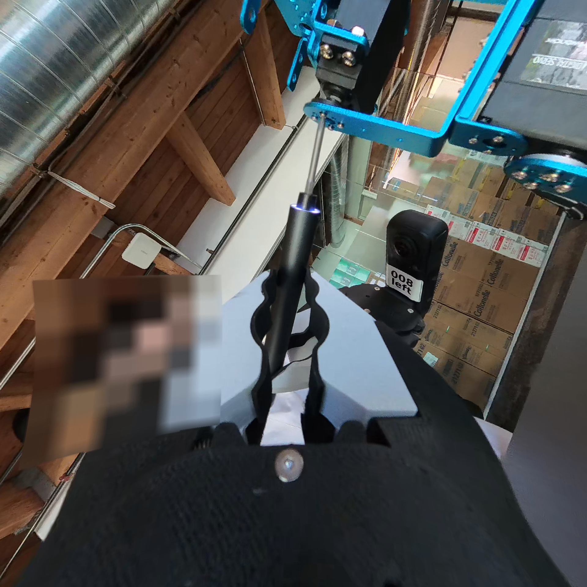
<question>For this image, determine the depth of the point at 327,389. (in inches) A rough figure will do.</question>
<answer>About 3 inches.</answer>
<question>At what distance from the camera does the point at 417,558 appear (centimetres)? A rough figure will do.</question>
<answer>About 4 centimetres.</answer>
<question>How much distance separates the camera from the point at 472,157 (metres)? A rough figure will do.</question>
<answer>About 2.68 metres.</answer>
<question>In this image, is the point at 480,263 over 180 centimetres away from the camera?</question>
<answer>Yes.</answer>
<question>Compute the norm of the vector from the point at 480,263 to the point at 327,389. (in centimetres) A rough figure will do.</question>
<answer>About 296 centimetres.</answer>
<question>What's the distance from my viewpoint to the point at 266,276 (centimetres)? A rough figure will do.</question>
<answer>About 12 centimetres.</answer>
